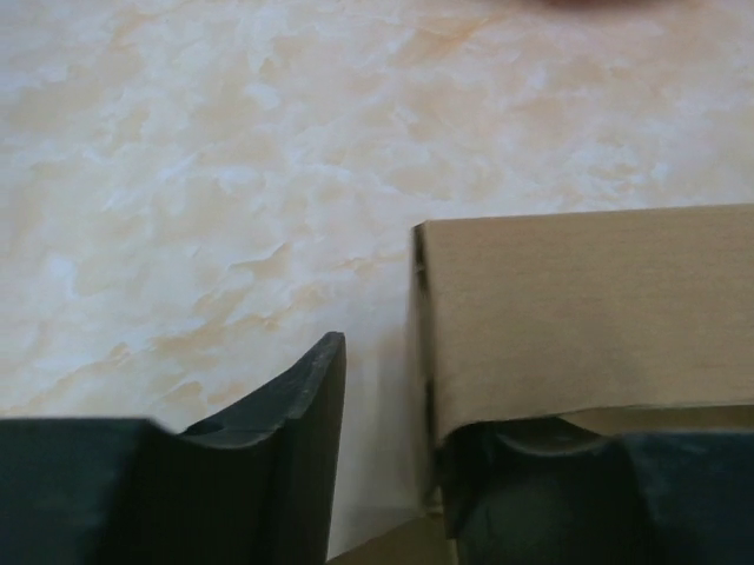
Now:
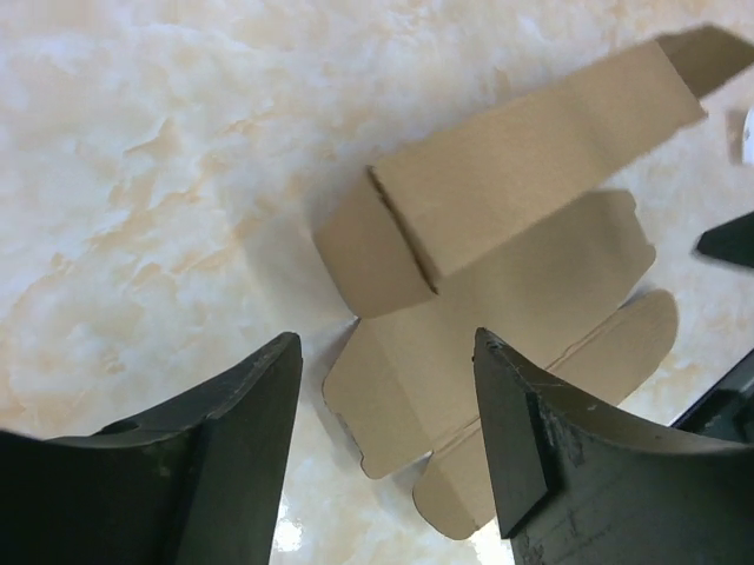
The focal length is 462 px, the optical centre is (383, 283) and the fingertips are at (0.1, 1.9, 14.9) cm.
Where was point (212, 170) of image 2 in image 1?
[306, 301]
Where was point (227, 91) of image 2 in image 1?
[357, 228]
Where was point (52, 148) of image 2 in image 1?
[176, 249]
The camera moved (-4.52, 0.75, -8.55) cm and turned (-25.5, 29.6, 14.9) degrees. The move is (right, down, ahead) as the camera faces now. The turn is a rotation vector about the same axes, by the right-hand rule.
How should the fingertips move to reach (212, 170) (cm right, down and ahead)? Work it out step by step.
Match in image 1: (306, 301)
Lens distortion: small
Corrected for the turn = (306, 301) rotated by (25.5, -29.6, -14.9) degrees = (-38, 124)
Shift in x = -38 - 212 = -250 px
Pixels from centre = -38 - 383 = -421 px
Depth = (focal length * move right - pixels from centre * move ahead) / shift = (462 * (-4.52) - (-421) * (-8.55)) / (-250) = (-2088.24 - 3599.55) / (-250) = -5687.79 / (-250) = 22.8 cm
Right of the camera = (x - centre x) * depth / focal length = (212 - 383) * 22.8 / 462 = -8.4 cm
Down from the camera = (y - centre y) * depth / focal length = (170 - 283) * 22.8 / 462 = -5.6 cm
Offset = (right, down, depth) - fingertips = (-8.4, -5.6, 22.8) - (0.1, 1.9, 14.9) = (-8.5, -7.5, 7.9) cm
Would closing now pinch that exact spot? no
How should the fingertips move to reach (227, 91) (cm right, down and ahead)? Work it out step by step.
Match in image 1: (357, 228)
Lens distortion: small
Corrected for the turn = (357, 228) rotated by (25.5, -29.6, -14.9) degrees = (-7, 1)
Shift in x = -7 - 227 = -234 px
Pixels from centre = -7 - 383 = -390 px
Depth = (focal length * move right - pixels from centre * move ahead) / shift = (462 * (-4.52) - (-390) * (-8.55)) / (-234) = (-2088.24 - 3334.5) / (-234) = -5422.74 / (-234) = 23.2 cm
Right of the camera: about -7.9 cm
Down from the camera: about -9.8 cm
Offset = (right, down, depth) - fingertips = (-7.9, -9.8, 23.2) - (0.1, 1.9, 14.9) = (-8.0, -11.7, 8.3) cm
Would closing now pinch that exact spot? no
